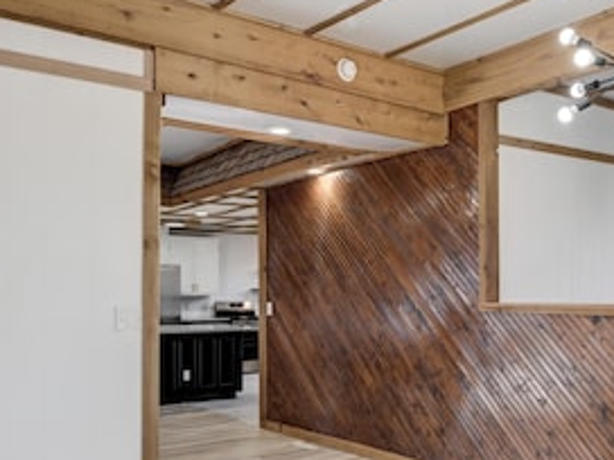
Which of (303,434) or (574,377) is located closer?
(574,377)

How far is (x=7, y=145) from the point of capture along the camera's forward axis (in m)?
3.36

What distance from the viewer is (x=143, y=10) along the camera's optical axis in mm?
3821

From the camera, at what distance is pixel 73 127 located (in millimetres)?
3552

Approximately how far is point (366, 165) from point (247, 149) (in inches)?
56.8

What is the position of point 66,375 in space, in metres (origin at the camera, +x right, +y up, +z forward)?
(-1.18, -0.73, 3.41)

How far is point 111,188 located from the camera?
3.64m

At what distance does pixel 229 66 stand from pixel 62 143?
1107mm

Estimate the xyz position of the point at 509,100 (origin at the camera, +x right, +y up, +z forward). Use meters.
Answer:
(1.54, 0.97, 5.25)

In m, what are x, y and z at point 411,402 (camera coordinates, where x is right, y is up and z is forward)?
(0.83, -1.37, 5.28)

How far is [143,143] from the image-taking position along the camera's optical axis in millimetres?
3760

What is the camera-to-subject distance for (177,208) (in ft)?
28.9

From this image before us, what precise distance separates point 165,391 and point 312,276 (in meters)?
3.08

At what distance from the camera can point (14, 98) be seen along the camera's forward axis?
3403mm

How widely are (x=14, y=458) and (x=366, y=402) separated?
3.15m

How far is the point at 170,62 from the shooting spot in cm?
391

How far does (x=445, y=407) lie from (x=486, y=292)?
0.93 meters

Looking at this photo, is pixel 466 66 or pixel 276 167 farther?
pixel 276 167

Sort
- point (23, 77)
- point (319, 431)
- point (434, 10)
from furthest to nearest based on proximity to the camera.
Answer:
point (319, 431)
point (434, 10)
point (23, 77)

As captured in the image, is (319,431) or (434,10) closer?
(434,10)

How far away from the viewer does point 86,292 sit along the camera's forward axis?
3518mm

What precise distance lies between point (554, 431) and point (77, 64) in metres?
3.49

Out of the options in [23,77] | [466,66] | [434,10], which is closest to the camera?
[23,77]
